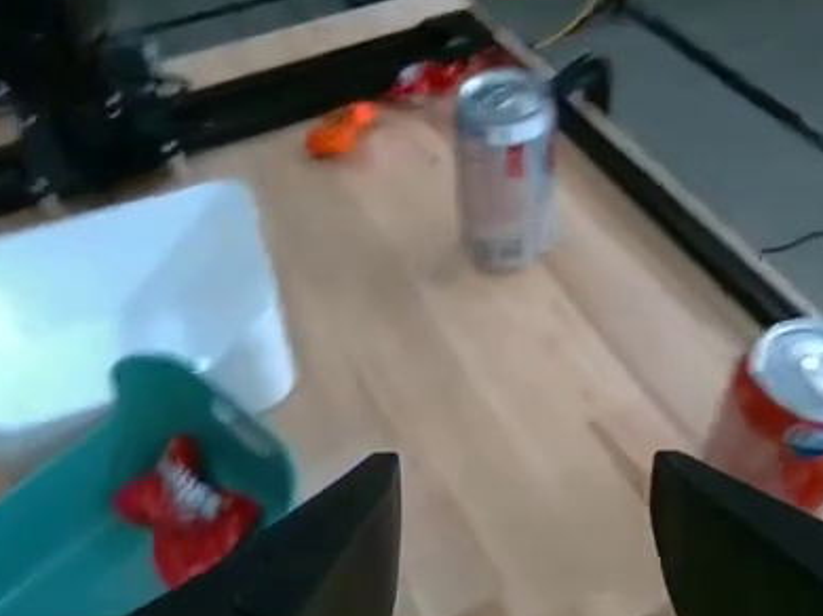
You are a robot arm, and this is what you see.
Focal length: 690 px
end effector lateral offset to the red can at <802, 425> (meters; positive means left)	-0.121
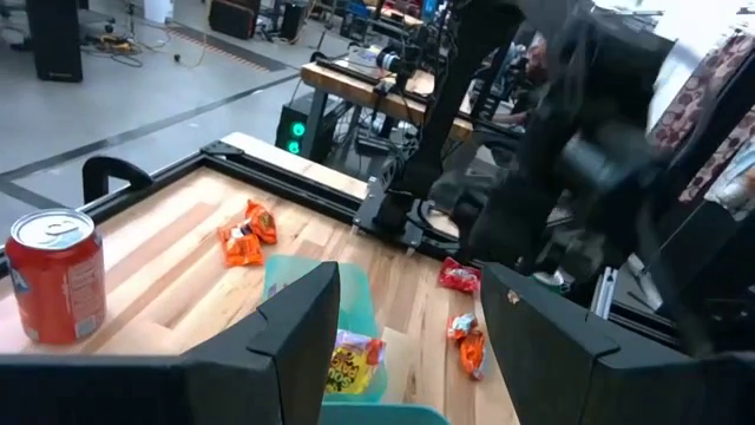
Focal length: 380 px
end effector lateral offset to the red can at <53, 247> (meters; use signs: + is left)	0.280
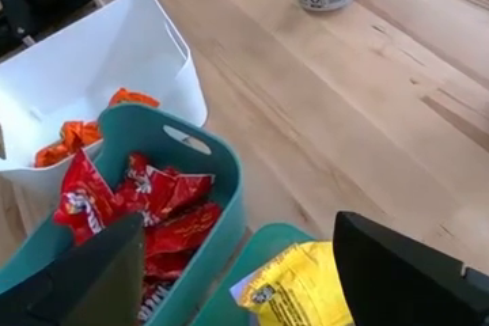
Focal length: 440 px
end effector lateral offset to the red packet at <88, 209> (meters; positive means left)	0.098
